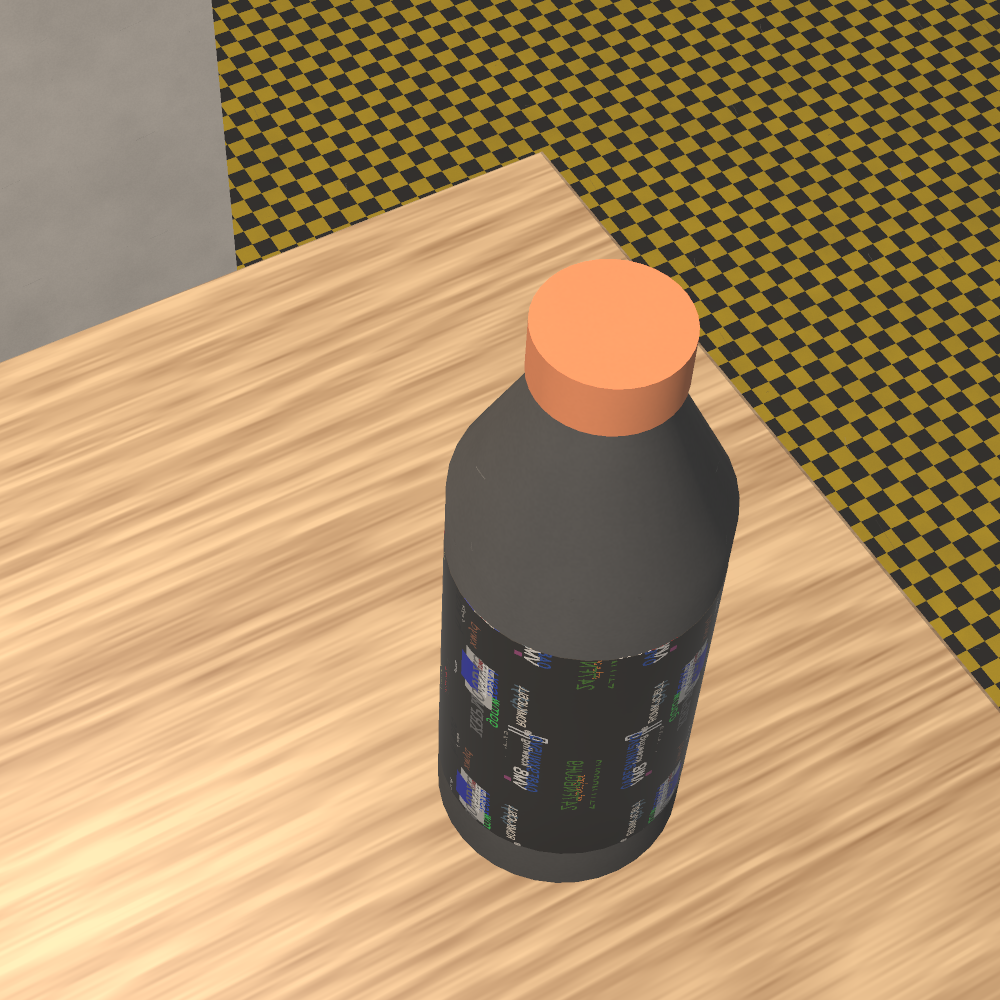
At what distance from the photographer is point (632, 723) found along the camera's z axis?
16.52 inches

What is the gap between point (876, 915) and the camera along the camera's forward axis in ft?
1.551

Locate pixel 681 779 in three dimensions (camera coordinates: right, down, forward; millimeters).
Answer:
(43, 66, 492)

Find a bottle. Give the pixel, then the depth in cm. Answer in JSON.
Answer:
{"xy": [582, 581], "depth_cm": 38.0}

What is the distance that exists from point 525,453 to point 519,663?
1.94 inches

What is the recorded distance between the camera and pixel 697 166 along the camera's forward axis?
158.8 centimetres

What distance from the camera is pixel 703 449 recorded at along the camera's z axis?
0.383m

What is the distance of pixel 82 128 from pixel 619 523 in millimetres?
581

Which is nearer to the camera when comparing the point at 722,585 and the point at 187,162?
the point at 722,585

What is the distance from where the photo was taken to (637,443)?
1.206 ft

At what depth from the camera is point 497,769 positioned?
17.36 inches

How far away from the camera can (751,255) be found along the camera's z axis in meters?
1.535

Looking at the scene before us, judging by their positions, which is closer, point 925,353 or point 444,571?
point 444,571

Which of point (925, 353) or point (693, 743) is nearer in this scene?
point (693, 743)

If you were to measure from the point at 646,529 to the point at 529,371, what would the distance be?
0.037 meters

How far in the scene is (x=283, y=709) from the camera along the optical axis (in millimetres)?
499

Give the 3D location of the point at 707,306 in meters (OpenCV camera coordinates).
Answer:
(0.151, -0.141, 1.504)

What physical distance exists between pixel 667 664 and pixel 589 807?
0.174 ft
